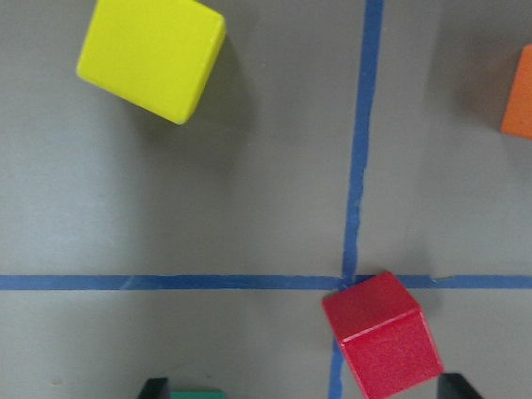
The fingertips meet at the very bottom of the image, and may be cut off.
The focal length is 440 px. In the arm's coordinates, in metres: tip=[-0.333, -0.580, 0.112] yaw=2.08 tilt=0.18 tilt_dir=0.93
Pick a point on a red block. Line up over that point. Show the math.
Red block: at (378, 321)
Going straight down, the gripper lands at: (272, 267)
Offset right in the picture ≈ 0.054 m
Offset up in the picture ≈ -0.018 m
Picture right, in the arm's axes = (cos(yaw), sin(yaw)) = (cos(2.08), sin(2.08)) = (-0.487, 0.873)
Picture up, in the arm's axes = (-sin(yaw), cos(yaw)) = (-0.873, -0.487)
Move = offset right · picture right + offset up · picture up = 0.054 · (-0.487, 0.873) + (-0.018) · (-0.873, -0.487) = (-0.011, 0.056) m
Goal = tip + move = (-0.333, -0.580) + (-0.011, 0.056) = (-0.344, -0.524) m
Length of the move = √((-0.011)² + 0.056²) = 0.057 m
Lined up before the move (within 0.02 m)? 0.057 ≥ 0.02, so no
